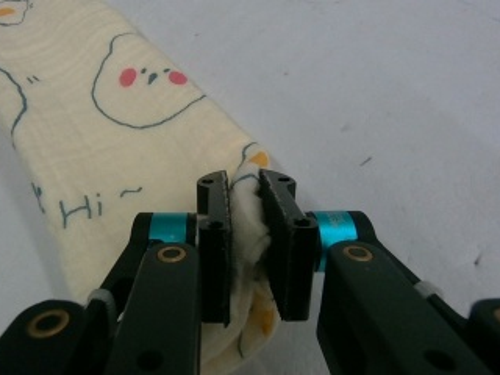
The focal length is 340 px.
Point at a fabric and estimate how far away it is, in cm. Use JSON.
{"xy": [119, 133], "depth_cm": 12.8}
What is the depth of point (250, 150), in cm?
11.3
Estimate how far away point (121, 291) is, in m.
0.07
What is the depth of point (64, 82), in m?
0.15
